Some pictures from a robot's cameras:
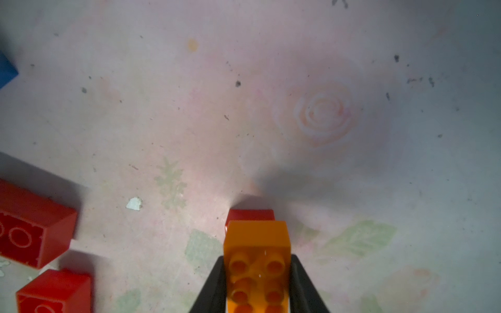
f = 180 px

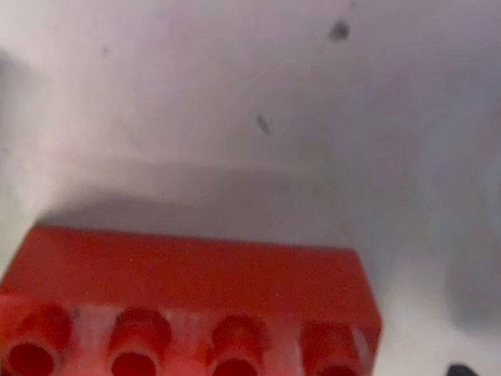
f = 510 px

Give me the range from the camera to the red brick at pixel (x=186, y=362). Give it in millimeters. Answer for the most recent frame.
93mm.
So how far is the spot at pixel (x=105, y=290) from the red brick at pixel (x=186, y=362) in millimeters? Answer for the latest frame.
18mm.
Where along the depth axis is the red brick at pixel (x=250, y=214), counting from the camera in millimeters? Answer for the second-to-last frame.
122mm.
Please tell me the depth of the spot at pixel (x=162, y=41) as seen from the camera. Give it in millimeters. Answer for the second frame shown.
85mm.
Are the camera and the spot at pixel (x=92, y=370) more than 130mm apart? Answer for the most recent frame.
Nope.
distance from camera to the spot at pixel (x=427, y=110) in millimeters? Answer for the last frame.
94mm.
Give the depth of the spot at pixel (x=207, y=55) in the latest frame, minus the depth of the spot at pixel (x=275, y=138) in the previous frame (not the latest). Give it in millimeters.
-31mm.
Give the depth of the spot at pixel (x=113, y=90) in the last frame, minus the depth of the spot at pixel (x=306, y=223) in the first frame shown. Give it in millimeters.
-42mm.
